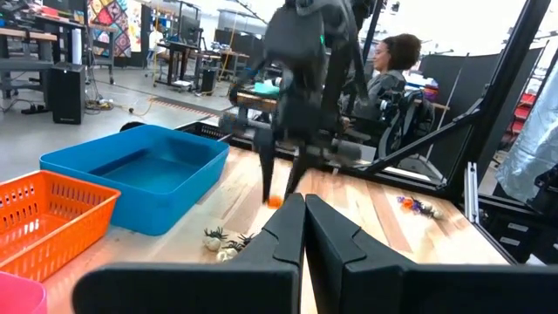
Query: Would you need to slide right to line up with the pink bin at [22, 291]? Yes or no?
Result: No.
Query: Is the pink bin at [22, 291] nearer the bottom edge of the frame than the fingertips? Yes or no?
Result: Yes.
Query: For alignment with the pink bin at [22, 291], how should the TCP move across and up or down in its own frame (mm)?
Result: Left: 193mm and down: 100mm.
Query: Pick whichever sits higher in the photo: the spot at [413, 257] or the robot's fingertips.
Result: The robot's fingertips.
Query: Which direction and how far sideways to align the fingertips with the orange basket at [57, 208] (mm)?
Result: Left: 305mm.
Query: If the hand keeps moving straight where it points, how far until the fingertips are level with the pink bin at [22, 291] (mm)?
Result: Roughly 57mm.
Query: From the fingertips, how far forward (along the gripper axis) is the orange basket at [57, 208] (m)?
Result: Roughly 0.226m.
